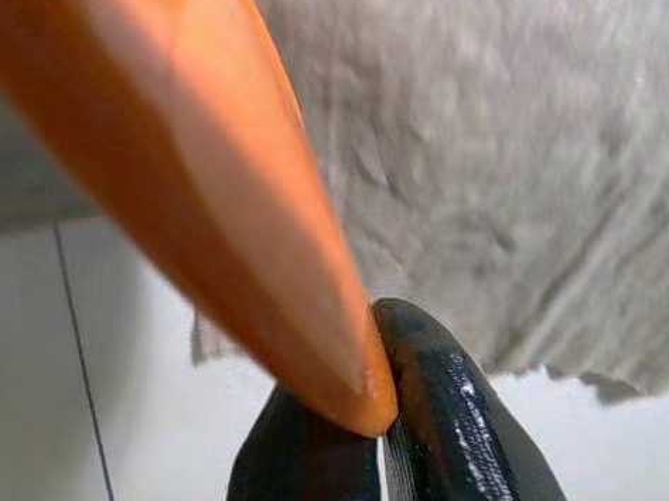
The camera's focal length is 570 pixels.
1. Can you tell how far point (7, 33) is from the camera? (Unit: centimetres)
5.3
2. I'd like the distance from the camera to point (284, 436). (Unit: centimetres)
6.6
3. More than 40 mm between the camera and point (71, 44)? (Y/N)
Y
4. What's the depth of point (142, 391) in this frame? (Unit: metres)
0.378
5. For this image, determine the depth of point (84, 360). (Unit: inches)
14.0
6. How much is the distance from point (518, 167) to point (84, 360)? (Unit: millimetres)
285
